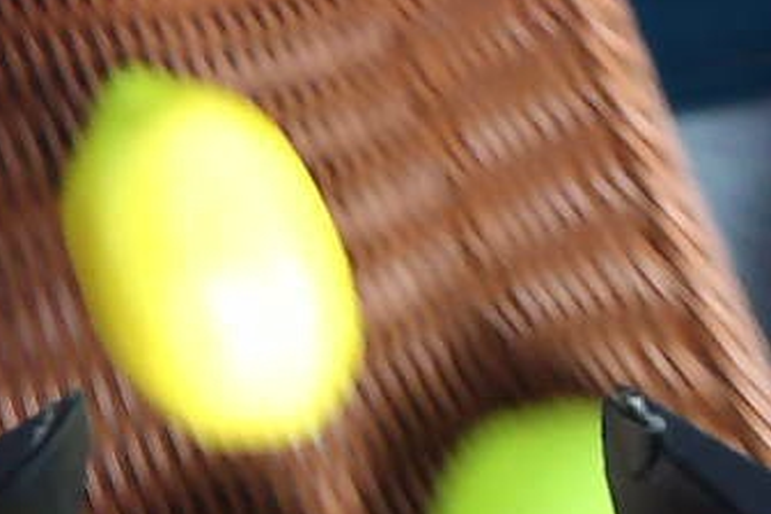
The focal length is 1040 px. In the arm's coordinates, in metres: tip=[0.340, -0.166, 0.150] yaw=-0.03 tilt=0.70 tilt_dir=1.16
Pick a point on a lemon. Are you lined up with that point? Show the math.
Lemon: at (207, 253)
Spot straight below the gripper: (193, 489)
Error right in the image ~ -0.007 m
Error up in the image ~ 0.043 m
Image right, in the arm's axes = (cos(yaw), sin(yaw)) = (cos(-0.03), sin(-0.03)) = (1.000, -0.030)
Image up, in the arm's axes = (-sin(yaw), cos(yaw)) = (0.030, 1.000)
Move = error right * image right + error up * image up = -0.007 * (1.000, -0.030) + 0.043 * (0.030, 1.000) = (-0.006, 0.043) m
New position = tip + move = (0.340, -0.166) + (-0.006, 0.043) = (0.334, -0.123) m
Length of the move = sqrt((-0.006)**2 + 0.043**2) = 0.043 m
Lined up (within 0.02 m)? 0.043 >= 0.02, so no
